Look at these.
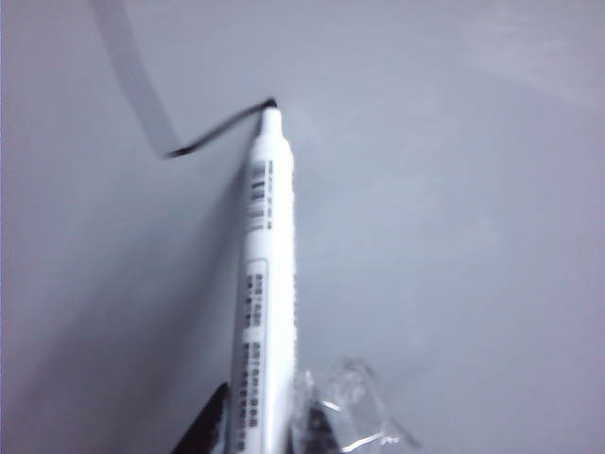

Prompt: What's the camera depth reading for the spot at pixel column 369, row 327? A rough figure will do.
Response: It's 0.17 m away.

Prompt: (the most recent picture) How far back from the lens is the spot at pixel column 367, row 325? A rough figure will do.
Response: Estimated at 0.17 m.

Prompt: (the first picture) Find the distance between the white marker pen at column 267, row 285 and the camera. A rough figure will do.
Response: Looks like 0.10 m.

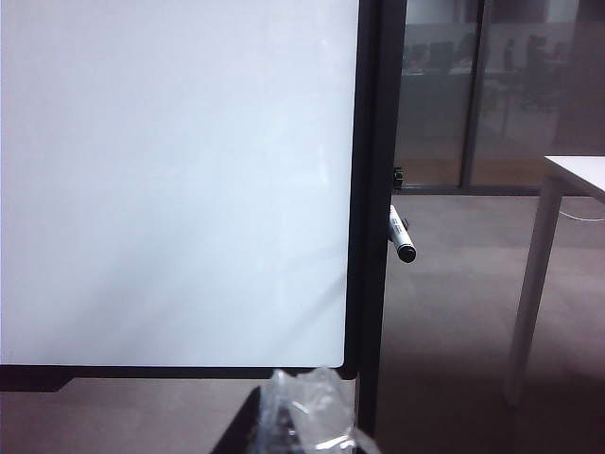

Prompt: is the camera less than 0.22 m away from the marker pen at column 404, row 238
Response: no

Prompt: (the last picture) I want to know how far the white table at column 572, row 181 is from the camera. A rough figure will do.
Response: Close to 0.95 m.

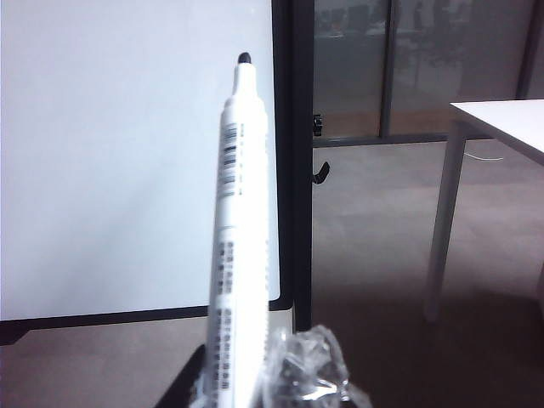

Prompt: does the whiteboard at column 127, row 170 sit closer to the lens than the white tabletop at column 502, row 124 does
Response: yes

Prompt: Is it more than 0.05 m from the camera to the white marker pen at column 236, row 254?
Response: yes

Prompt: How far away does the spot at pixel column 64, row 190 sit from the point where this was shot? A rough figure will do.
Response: The depth is 0.40 m.

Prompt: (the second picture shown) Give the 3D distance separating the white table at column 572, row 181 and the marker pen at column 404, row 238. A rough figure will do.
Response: My estimate is 0.75 m.

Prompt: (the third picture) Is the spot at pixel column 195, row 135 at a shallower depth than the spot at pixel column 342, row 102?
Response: yes

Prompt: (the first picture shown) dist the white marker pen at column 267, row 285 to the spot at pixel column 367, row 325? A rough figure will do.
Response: I'd say 0.08 m.

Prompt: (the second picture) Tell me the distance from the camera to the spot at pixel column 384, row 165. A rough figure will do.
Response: I'd estimate 0.39 m.

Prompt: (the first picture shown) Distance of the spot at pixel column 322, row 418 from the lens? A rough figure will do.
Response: About 0.09 m from the camera.

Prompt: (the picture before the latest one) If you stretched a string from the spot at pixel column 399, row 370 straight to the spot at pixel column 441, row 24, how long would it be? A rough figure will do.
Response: roughly 2.27 m

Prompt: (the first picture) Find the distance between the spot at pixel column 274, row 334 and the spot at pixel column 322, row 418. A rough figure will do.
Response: Roughly 0.02 m in a straight line.

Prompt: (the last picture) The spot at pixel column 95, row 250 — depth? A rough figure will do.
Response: The depth is 0.44 m.

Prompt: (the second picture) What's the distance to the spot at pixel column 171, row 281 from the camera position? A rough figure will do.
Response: Roughly 0.45 m from the viewpoint.

